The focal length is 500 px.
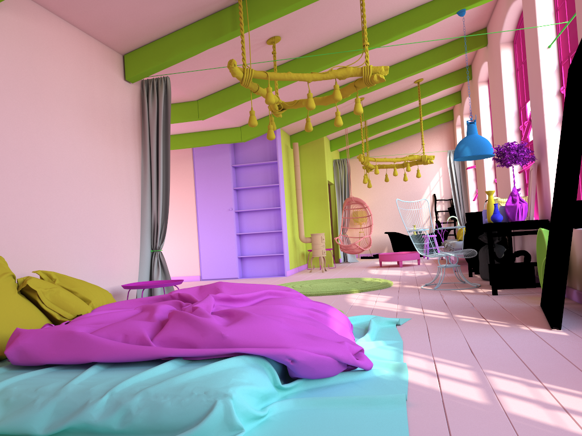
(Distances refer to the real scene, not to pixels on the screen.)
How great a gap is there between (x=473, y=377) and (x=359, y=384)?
24.2 inches

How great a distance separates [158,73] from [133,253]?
2329mm

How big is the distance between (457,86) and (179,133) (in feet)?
21.9

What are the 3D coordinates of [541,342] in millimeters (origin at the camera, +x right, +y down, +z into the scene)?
(1687, 796, 3388)

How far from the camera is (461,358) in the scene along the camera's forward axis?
10.2 ft

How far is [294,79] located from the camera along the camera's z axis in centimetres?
509

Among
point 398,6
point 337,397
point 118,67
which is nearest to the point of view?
point 337,397

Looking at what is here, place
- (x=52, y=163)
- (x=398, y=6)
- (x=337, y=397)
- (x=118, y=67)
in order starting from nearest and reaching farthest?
(x=337, y=397), (x=52, y=163), (x=118, y=67), (x=398, y=6)

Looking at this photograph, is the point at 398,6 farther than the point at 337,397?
Yes

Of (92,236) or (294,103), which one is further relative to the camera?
(294,103)

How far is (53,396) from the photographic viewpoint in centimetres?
226

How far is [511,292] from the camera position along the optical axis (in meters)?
5.84

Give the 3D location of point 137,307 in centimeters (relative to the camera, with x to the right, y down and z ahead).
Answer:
(-100, 55, 330)

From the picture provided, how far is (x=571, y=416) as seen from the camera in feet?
6.88

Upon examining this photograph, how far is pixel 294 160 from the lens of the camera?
10852 millimetres

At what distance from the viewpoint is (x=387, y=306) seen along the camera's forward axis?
5.40 metres

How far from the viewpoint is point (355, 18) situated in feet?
21.5

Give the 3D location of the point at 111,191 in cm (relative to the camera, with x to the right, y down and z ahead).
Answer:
(-184, -34, 516)

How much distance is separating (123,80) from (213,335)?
13.0 feet

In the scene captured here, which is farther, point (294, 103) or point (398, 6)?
point (398, 6)

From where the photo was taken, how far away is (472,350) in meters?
3.29

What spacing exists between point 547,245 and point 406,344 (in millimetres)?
2072

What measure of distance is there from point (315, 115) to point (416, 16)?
385 cm
